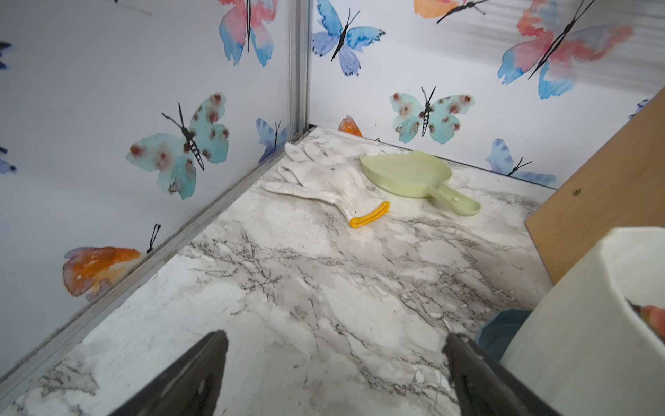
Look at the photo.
closest to lens, the glove located at (323, 180) or the cream ribbed pot located at (575, 324) = The cream ribbed pot
the spot at (113, 375) range from camera = 16.0 cm
nearer item, the spot at (112, 379) vs the spot at (224, 350) = The spot at (224, 350)
more remote of the spot at (429, 142) and the spot at (411, 277) = The spot at (429, 142)
measured distance the glove located at (323, 180) to the spot at (429, 142) = 29.2 cm
camera range to the spot at (157, 177) = 27.3 cm
